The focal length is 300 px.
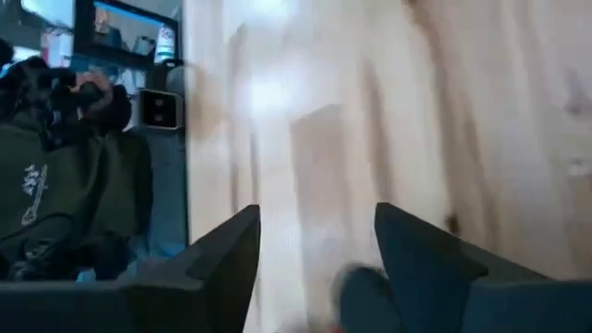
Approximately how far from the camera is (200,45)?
1.025ft

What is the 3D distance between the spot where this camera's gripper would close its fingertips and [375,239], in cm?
3.4

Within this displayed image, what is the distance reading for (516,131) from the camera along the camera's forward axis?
0.094 meters

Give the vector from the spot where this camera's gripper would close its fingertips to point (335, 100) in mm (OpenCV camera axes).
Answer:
(10, -53, 46)

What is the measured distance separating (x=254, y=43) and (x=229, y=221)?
0.612ft

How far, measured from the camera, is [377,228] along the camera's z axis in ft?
0.348

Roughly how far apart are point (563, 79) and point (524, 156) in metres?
0.024

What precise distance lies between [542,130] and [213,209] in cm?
23.7

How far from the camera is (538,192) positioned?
0.286ft

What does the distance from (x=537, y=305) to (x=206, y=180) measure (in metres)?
0.268

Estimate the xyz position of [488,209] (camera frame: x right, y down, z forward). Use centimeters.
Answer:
(6.3, 1.4, 9.7)

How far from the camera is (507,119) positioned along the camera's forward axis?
9.7 centimetres

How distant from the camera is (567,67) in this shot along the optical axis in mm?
87

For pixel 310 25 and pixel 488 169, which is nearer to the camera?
pixel 488 169

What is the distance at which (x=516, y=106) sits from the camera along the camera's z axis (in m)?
0.095

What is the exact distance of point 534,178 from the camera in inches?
3.48

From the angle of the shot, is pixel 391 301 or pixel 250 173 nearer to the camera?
pixel 391 301

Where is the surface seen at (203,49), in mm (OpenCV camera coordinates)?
(-97, -122, 308)

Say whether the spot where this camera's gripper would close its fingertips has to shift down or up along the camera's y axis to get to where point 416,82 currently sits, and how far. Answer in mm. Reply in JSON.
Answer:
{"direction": "up", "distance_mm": 53}

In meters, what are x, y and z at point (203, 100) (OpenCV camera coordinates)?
(-0.093, -0.067, 0.300)

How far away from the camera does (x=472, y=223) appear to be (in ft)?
0.333

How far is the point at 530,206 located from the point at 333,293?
9.3 cm

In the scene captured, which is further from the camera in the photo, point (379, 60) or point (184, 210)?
point (184, 210)

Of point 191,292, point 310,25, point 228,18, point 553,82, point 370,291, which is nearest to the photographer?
point 191,292

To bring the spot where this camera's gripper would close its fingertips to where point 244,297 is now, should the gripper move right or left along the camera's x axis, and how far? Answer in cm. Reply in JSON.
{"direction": "left", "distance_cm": 2.4}

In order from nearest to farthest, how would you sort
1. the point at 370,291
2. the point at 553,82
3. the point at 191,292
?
1. the point at 191,292
2. the point at 553,82
3. the point at 370,291

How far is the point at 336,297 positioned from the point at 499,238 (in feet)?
0.258
